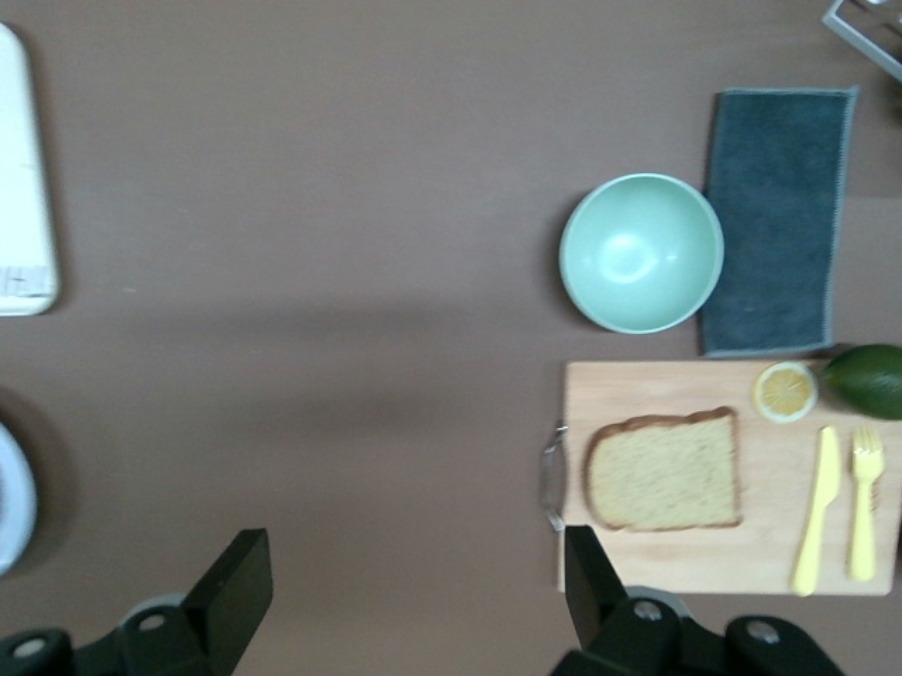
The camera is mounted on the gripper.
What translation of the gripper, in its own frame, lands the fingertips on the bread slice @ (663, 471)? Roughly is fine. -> Right 22 centimeters / down 11 centimeters / forward 35 centimeters.
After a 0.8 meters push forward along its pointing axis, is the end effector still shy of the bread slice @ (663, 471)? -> No.
